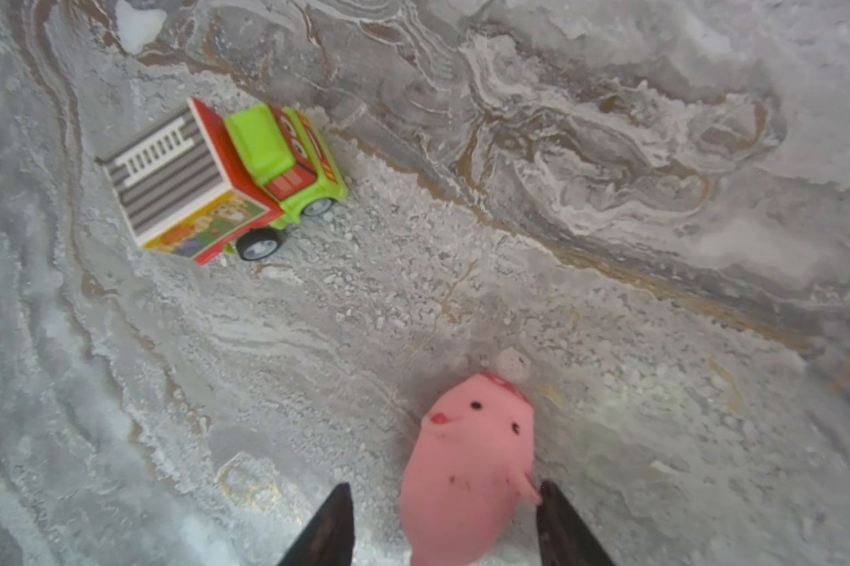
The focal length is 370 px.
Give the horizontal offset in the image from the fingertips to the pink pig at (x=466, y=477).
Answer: right: 0.6 cm
